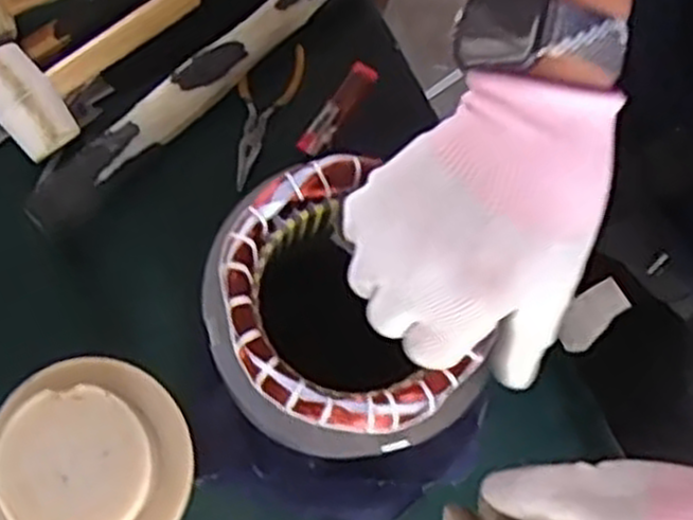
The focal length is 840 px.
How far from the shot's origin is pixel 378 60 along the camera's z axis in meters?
0.658

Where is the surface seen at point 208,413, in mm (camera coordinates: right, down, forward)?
(-89, 98, 537)

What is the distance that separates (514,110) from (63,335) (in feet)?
1.214

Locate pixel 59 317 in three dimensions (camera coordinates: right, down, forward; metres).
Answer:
(-0.205, 0.041, 0.584)

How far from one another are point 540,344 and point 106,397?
0.212 m

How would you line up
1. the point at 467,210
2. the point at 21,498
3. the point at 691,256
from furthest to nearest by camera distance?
the point at 691,256
the point at 21,498
the point at 467,210

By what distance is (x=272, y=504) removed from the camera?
55.5 cm

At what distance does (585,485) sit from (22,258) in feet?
1.286

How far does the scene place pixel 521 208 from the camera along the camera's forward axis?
1.173 ft

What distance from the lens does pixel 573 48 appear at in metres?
0.350

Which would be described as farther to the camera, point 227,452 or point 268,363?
point 227,452

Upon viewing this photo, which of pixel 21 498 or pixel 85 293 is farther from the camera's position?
pixel 85 293

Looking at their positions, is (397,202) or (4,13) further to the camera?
(4,13)

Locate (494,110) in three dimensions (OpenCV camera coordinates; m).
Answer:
(0.063, -0.065, 0.372)

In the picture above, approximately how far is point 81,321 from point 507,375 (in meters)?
0.318

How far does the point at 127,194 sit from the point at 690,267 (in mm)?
364

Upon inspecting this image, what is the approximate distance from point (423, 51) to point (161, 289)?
106.0cm

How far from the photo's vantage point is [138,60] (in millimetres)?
607

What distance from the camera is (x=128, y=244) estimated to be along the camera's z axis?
0.599 m

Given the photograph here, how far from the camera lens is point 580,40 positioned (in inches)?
13.78

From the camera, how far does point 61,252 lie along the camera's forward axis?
0.585 meters

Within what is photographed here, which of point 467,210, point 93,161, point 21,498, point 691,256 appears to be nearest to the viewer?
point 467,210

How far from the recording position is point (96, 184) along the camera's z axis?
22.32 inches
